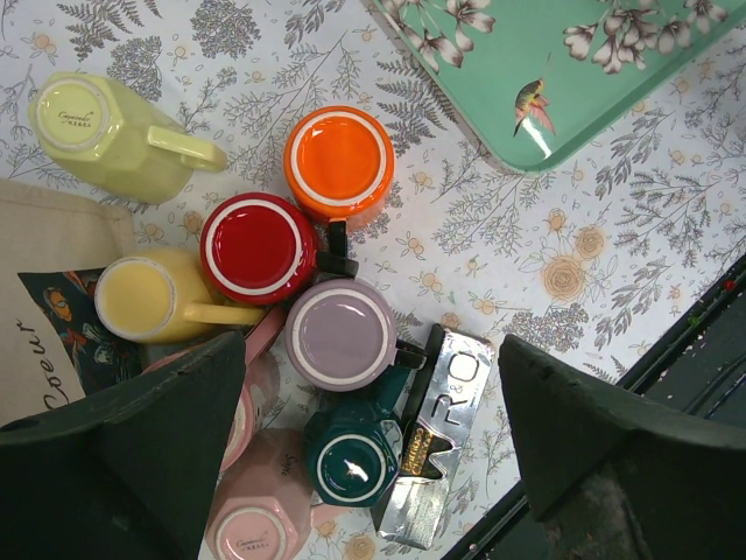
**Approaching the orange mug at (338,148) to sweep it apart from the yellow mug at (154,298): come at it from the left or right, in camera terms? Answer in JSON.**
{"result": "left"}

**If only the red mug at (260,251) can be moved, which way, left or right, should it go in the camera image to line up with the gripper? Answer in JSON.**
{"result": "right"}

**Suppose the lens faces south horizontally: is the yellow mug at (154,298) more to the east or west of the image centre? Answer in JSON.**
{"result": "east"}

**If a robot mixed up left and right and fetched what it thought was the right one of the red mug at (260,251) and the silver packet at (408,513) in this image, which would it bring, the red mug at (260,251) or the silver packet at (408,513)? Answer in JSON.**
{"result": "the red mug"}

